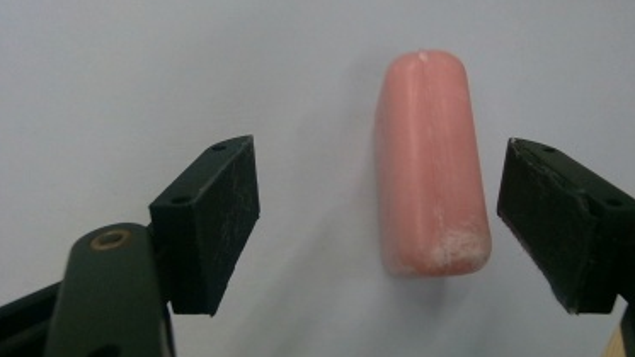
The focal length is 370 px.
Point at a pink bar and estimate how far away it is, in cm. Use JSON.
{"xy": [434, 221], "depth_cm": 11.4}
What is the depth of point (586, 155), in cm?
18.2
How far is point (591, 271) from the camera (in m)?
0.074
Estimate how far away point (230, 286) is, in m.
0.155
